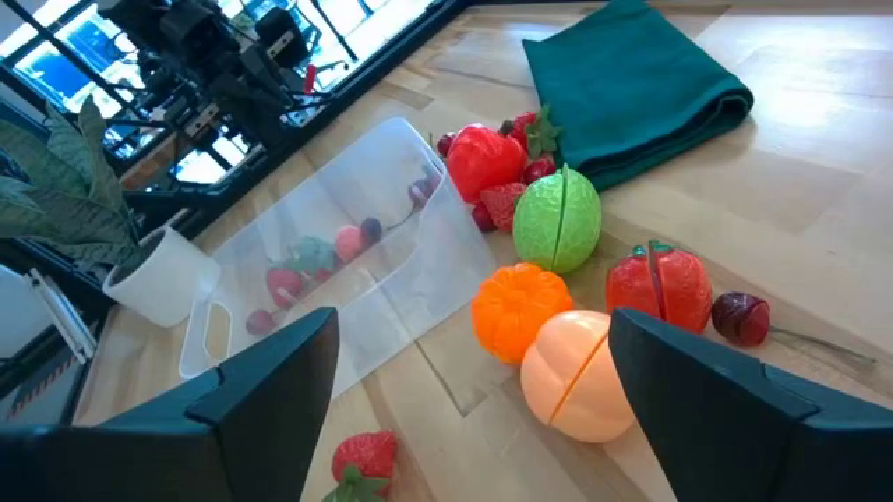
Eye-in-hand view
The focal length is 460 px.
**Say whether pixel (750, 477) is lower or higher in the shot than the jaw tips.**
lower

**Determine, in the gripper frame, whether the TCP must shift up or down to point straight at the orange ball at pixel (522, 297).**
down

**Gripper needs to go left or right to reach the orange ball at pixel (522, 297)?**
right

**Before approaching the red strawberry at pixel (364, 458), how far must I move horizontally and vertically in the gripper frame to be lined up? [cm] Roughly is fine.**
left 5 cm, down 12 cm

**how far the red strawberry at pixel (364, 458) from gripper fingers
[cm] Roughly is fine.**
15 cm

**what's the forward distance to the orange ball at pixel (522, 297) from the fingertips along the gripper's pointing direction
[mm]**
107 mm

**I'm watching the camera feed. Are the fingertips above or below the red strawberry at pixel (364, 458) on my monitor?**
above

